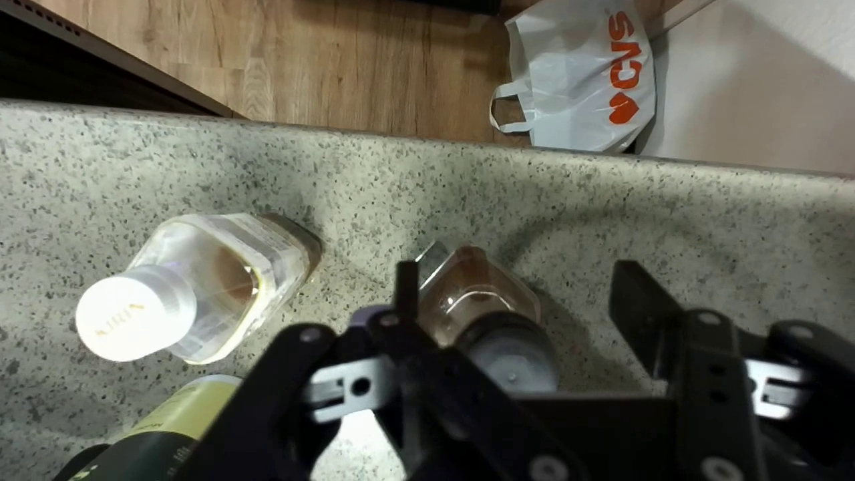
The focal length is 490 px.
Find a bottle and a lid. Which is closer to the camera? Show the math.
Bottle: pixel (221, 266), depth ≈ 21.0 cm
Lid: pixel (135, 316), depth ≈ 16.6 cm
Depths: 16.6 < 21.0
Closer: lid
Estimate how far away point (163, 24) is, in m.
1.157
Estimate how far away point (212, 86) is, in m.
1.174
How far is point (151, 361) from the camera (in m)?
0.380
